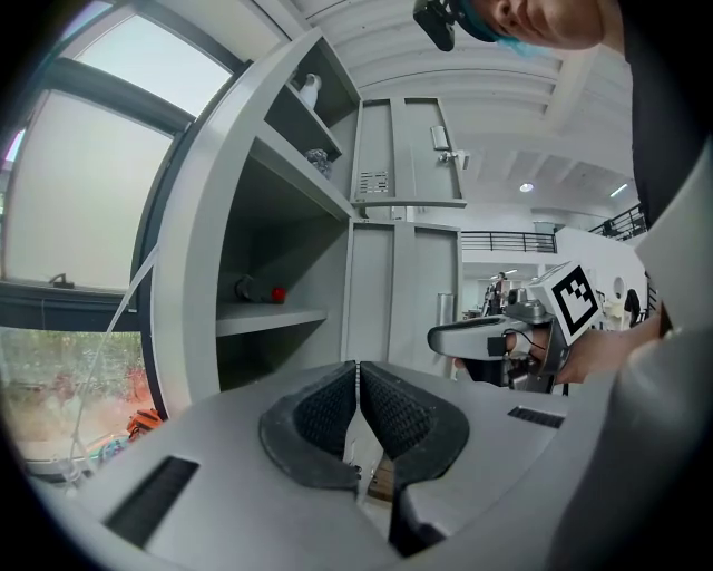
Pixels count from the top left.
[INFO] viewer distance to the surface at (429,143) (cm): 34.1
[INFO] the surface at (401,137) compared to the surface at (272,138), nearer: surface at (272,138)
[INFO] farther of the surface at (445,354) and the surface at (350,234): surface at (350,234)
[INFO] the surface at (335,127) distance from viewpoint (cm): 43.3
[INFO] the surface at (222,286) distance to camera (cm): 44.2
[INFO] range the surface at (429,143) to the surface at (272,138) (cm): 39.4
